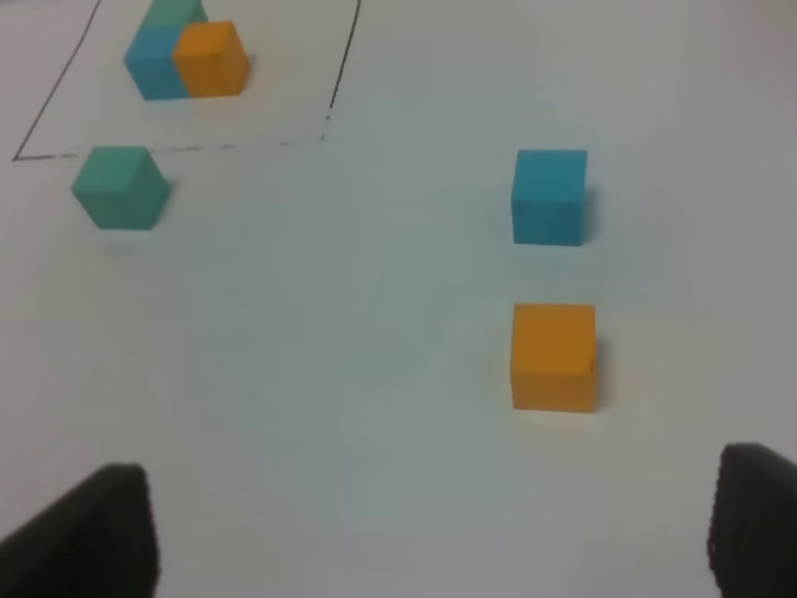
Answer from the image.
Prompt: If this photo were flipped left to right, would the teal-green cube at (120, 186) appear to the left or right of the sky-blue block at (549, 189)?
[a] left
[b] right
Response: b

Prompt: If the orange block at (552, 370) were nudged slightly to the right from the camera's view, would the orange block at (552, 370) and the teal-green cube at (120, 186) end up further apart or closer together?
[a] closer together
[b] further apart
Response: b

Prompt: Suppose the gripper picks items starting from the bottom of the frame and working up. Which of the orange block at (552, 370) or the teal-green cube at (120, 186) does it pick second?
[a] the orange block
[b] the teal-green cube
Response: b

